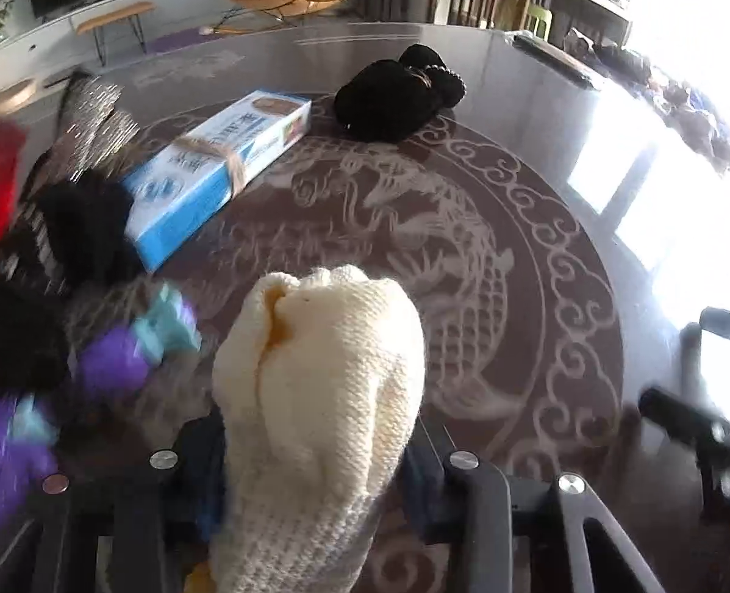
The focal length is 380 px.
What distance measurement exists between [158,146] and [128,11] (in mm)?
2419

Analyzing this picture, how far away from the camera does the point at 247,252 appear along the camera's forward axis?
17.3cm

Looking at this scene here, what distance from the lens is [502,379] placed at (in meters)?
0.152

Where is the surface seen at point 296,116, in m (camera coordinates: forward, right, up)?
(0.206, -0.039, 0.109)

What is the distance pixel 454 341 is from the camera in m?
0.160

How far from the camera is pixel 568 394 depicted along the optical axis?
0.151 metres

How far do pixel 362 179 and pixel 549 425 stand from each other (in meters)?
0.165

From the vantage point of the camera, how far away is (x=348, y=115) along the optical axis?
20.7 cm

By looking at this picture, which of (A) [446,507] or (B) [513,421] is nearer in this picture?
(A) [446,507]

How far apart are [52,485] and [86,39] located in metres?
2.846

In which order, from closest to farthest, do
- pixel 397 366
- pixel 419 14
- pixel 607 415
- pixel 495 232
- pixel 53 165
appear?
1. pixel 397 366
2. pixel 53 165
3. pixel 607 415
4. pixel 495 232
5. pixel 419 14

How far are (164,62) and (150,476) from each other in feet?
1.419

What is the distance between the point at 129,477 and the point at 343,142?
22.8 cm

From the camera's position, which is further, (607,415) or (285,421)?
(607,415)

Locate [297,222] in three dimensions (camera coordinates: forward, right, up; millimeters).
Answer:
(188, -34, 38)

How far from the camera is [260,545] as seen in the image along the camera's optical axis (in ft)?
0.222

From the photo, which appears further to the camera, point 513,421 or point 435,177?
point 435,177

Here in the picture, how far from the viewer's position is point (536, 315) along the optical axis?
0.569 feet

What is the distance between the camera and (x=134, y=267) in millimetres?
135

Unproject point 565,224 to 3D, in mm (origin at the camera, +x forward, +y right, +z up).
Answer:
(219, 134, 46)

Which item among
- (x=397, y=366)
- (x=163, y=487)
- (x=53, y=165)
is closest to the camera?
(x=163, y=487)

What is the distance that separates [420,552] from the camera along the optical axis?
109 millimetres
